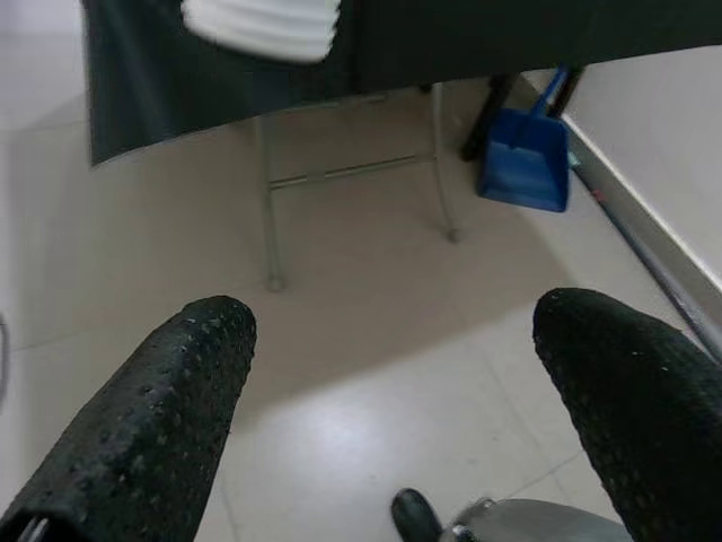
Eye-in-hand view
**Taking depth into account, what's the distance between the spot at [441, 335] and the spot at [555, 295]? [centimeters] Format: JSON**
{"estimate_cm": 88.3}

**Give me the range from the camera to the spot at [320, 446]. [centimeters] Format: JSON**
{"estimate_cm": 80.0}

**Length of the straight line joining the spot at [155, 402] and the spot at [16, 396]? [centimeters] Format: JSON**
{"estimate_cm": 89.5}

